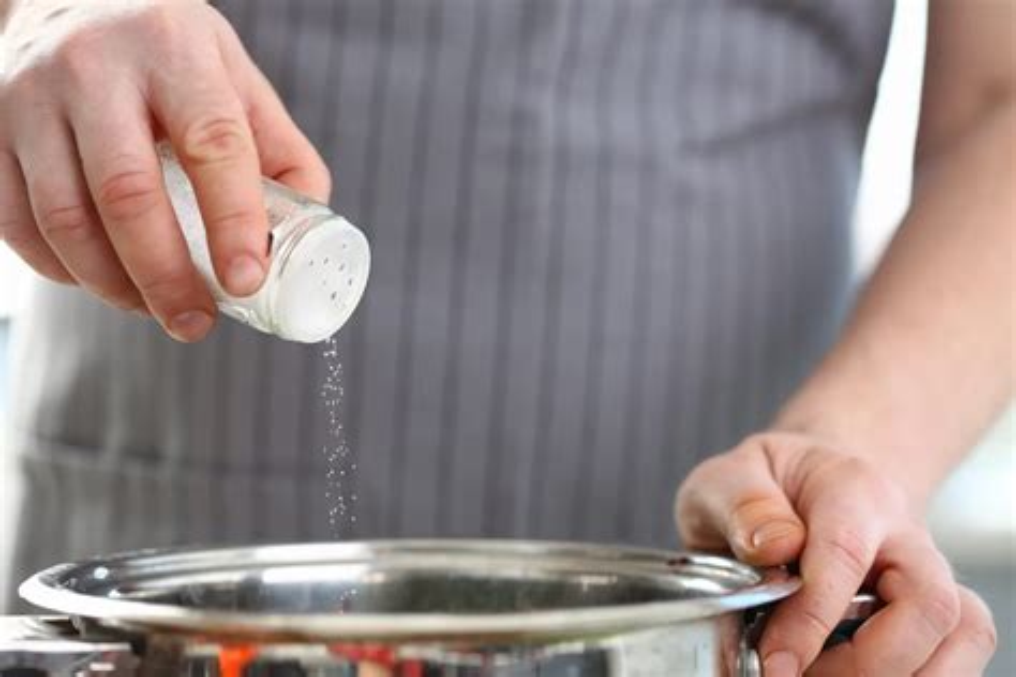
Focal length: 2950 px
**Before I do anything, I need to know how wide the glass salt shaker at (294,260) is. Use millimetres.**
roughly 44 millimetres

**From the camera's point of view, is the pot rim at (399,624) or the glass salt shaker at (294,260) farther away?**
the glass salt shaker

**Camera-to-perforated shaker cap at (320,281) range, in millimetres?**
roughly 941 millimetres

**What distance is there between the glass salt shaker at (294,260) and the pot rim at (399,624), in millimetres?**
roughly 167 millimetres

